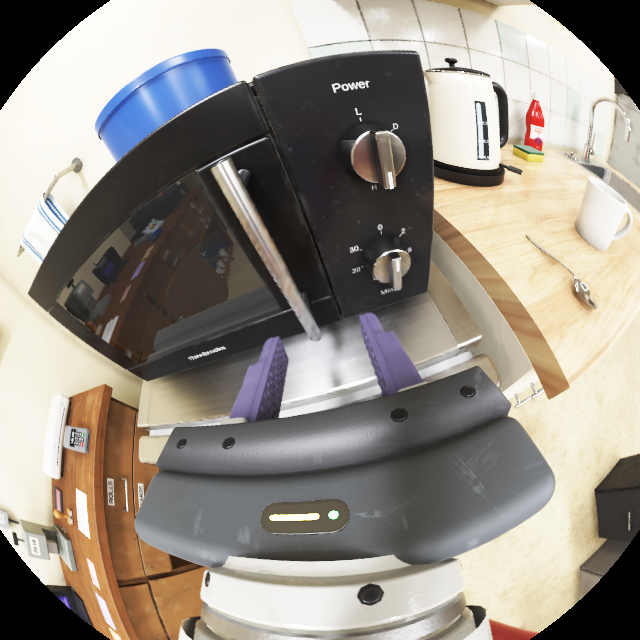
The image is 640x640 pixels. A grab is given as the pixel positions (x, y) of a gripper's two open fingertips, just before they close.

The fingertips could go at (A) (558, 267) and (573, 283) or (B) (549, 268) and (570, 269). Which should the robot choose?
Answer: B

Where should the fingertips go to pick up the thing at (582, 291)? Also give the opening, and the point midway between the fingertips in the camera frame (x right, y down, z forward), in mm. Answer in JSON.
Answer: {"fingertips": [[554, 279], [596, 291]], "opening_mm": 79, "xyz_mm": [305, -40, 146]}

